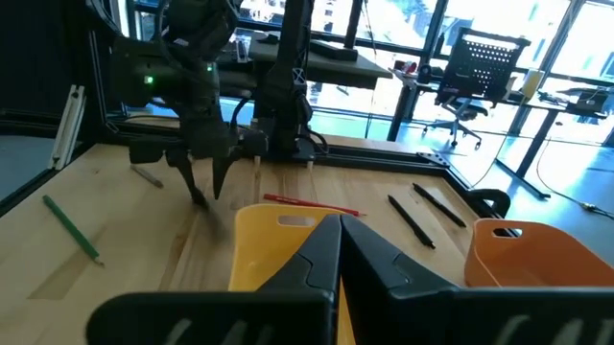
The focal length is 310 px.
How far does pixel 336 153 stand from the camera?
70.8 centimetres

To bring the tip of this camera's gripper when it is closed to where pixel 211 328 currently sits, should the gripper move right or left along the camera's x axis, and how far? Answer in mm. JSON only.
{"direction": "left", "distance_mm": 22}

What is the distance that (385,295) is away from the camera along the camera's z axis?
5.9cm

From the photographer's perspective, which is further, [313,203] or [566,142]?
[566,142]

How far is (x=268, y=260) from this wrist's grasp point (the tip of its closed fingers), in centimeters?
29.9

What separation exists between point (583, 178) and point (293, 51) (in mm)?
4070

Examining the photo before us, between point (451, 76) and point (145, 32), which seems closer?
point (451, 76)

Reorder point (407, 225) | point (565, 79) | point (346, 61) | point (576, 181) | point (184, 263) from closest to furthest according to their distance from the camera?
point (184, 263) → point (407, 225) → point (346, 61) → point (576, 181) → point (565, 79)

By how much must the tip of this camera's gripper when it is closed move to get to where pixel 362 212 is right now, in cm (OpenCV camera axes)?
(7.5, 4.7, 42.1)

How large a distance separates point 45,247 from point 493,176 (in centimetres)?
348.4

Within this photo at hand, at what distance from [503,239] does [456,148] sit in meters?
3.50

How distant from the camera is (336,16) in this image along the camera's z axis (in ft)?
10.11

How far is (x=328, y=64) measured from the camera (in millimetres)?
1009

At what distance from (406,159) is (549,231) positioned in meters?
0.36

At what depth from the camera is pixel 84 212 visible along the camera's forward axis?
41.8 centimetres

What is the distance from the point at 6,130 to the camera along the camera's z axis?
0.56 meters

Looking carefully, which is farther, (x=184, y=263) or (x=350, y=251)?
(x=184, y=263)

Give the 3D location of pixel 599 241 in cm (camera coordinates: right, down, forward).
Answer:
(215.5, 50.4, 231.3)

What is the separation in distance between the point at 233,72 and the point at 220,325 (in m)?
1.04

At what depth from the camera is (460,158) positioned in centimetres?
334.4

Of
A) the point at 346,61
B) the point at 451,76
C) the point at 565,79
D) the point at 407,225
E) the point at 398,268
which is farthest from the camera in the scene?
the point at 565,79

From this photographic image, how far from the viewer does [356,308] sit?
0.265ft

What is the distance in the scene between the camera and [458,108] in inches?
142.24

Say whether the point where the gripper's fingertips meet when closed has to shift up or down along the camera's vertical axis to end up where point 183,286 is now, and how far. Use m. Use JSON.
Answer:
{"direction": "down", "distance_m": 0.105}

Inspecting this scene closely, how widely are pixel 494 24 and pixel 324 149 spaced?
12.431ft

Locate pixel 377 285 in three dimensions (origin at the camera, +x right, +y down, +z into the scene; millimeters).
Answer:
(13, 23, 63)

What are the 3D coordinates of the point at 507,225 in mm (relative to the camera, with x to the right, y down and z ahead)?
(264, 70, 417)
